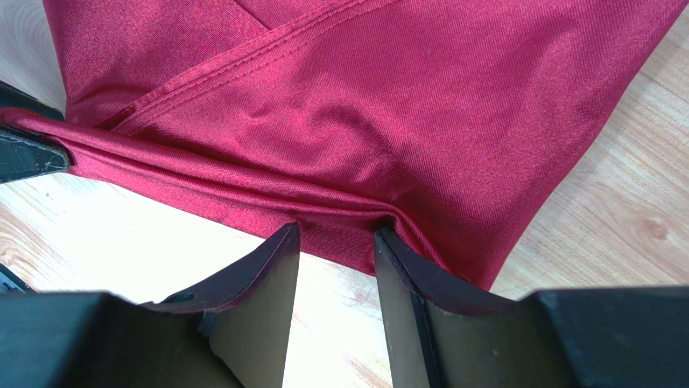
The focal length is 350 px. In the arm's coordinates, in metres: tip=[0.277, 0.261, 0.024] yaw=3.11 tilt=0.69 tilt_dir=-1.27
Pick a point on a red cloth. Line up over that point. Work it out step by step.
Red cloth: pixel (347, 117)
Spot straight below the gripper: (341, 229)
Gap right in the picture ≈ 0.003 m
Gap up in the picture ≈ 0.048 m
Picture right, in the arm's axes = (cos(yaw), sin(yaw)) = (cos(3.11), sin(3.11)) = (-1.000, 0.032)
Picture up, in the arm's axes = (-sin(yaw), cos(yaw)) = (-0.032, -1.000)
Move = gap right × picture right + gap up × picture up = 0.003 × (-1.000, 0.032) + 0.048 × (-0.032, -1.000) = (-0.005, -0.048) m
New position = tip + move = (0.277, 0.261) + (-0.005, -0.048) = (0.272, 0.213) m
Distance to move = √((-0.005)² + (-0.048)²) = 0.048 m
Already lined up (within 0.02 m)? 0.048 ≥ 0.02, so no
